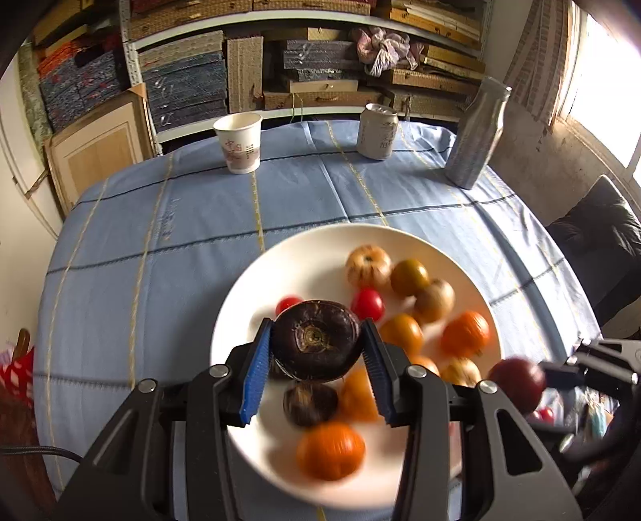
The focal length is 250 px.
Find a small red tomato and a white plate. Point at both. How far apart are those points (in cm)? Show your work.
Small red tomato: at (368, 304), depth ≈ 20.1 cm
White plate: at (305, 265), depth ≈ 23.9 cm
Gap in the image plane ≈ 6.3 cm
Depth gap = 23.9 - 20.1 = 3.8 cm
Total distance = √(gap in the image plane² + depth gap²) = √(6.3² + 3.8²) = 7.4 cm
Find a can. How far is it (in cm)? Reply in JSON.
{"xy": [379, 120], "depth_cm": 33.4}
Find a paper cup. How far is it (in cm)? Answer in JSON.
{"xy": [236, 131], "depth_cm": 28.9}
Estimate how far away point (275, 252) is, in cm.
22.4
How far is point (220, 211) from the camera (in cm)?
30.6
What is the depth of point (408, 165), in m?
0.396
